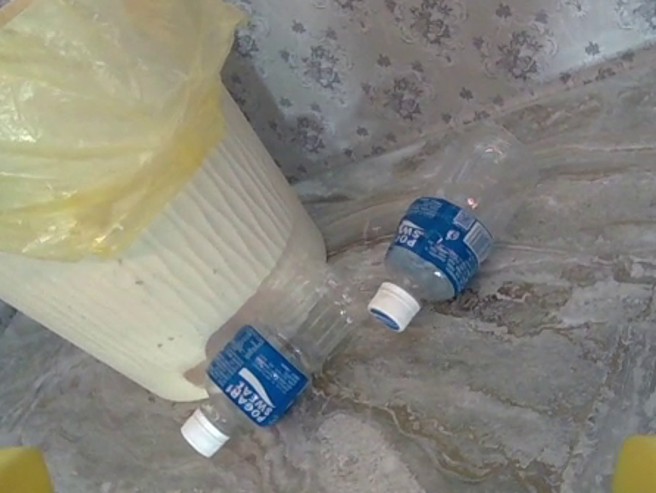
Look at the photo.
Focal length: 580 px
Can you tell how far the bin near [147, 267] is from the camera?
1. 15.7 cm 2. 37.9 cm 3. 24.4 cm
2
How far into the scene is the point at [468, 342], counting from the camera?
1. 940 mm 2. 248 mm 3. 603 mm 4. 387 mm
4
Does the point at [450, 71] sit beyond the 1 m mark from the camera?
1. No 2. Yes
1
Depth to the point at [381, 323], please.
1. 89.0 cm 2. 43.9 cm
2
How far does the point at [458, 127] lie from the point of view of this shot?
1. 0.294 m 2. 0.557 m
2
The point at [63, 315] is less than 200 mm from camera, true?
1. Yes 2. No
2
